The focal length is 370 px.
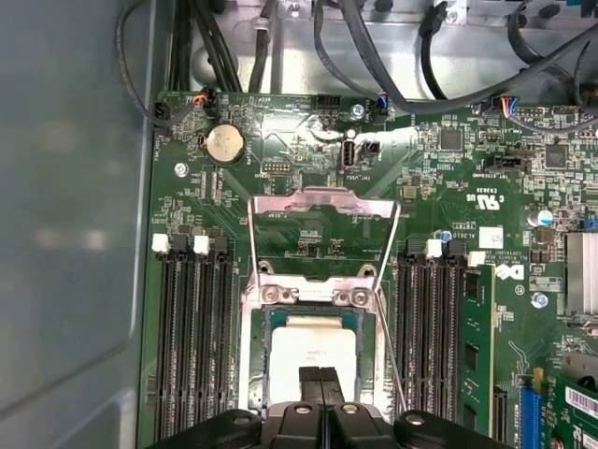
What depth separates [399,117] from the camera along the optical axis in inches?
7.99

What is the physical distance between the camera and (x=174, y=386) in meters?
0.192

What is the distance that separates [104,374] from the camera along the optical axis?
0.534ft

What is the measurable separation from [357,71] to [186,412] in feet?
0.695

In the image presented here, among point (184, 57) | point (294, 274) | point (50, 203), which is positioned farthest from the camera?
point (184, 57)

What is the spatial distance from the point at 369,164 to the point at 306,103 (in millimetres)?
48

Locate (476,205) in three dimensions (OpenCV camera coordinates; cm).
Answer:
(9.7, -1.2, 20.0)

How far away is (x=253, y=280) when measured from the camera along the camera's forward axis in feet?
0.637

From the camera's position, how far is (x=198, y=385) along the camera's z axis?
0.192 m

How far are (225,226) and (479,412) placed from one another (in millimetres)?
153

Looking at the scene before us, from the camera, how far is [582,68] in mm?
209

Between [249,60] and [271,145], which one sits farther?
[249,60]

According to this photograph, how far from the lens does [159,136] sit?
7.95 inches

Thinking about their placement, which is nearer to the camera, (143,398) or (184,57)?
(143,398)

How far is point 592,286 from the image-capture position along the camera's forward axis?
18.7 cm

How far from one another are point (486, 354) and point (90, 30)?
0.215 m

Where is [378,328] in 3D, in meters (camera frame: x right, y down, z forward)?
(0.043, 0.052, 0.194)

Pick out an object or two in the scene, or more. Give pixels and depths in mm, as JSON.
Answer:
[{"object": "green memory stick", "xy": [476, 346], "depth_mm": 175}, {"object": "cpu", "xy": [313, 341], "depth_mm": 187}]
